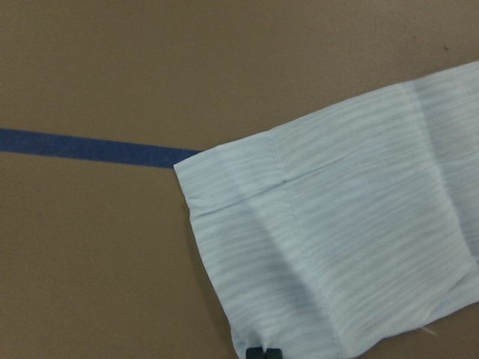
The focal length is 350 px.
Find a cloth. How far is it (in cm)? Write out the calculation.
Location: (334, 217)
Opposite edges: (322, 110), (401, 331)
Apparent size = √((401 − 322)² + (331 − 110)²) = 235 px
Real size ≈ 11.8 cm
Depth = focal length × real size / apparent size = 350 × 11.8 / 235 = 17.6 cm
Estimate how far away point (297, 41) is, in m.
0.18
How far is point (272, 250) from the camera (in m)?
0.17
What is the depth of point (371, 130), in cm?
18.2
